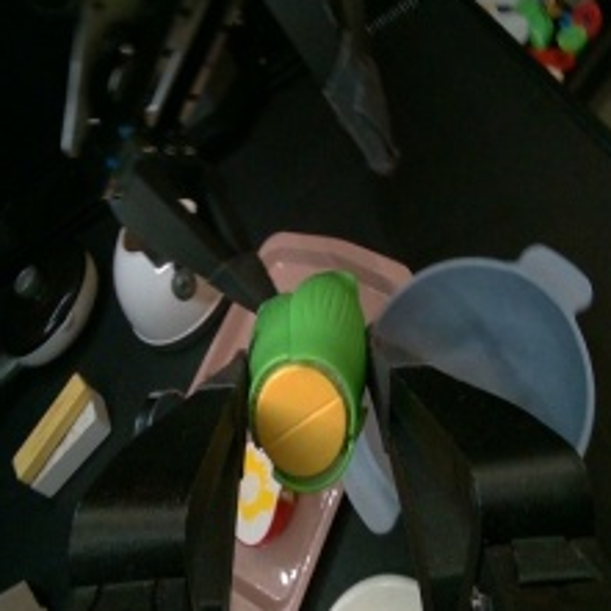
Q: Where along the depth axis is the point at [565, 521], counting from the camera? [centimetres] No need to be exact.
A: 7 centimetres
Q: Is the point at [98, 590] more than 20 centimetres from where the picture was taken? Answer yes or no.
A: no
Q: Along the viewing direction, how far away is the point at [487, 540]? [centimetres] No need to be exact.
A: 7 centimetres
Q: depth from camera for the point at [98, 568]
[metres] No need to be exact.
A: 0.07 metres
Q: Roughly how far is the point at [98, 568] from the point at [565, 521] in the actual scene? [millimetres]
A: 77 millimetres
